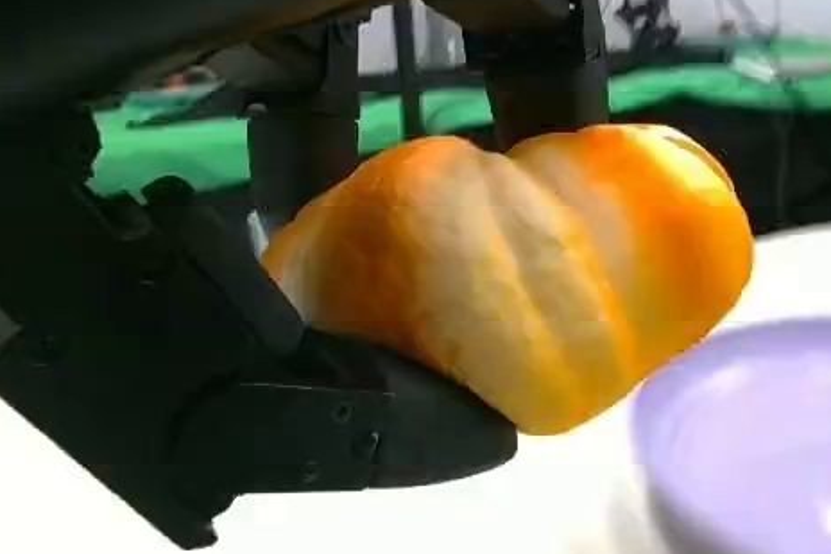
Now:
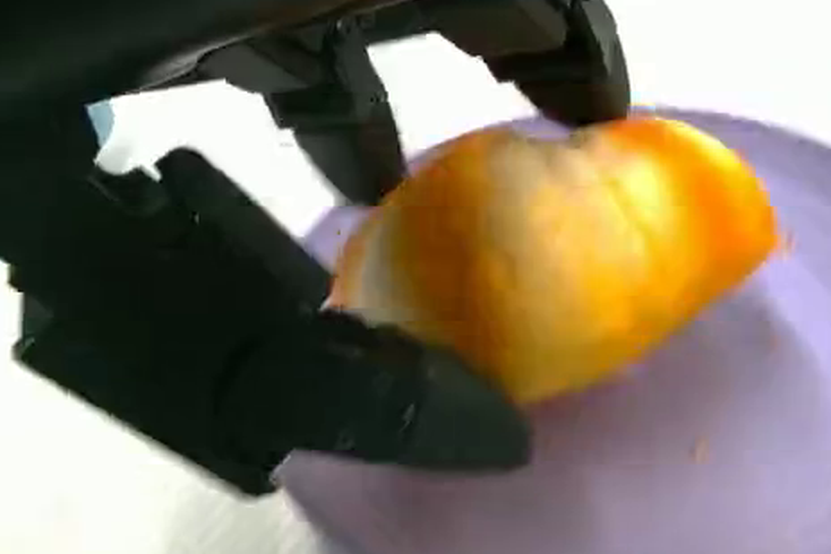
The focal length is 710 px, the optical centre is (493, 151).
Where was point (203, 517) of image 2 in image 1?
out of view
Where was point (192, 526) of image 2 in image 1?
out of view
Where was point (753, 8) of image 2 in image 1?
out of view
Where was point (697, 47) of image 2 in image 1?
out of view
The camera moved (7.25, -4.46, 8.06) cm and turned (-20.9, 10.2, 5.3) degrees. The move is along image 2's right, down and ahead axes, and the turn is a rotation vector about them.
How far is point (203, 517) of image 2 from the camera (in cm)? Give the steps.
Match in image 1: out of view, so can't triangulate
Depth ≈ 18.4 cm
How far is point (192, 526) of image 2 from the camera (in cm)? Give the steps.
Match in image 1: out of view, so can't triangulate
Depth ≈ 18.2 cm
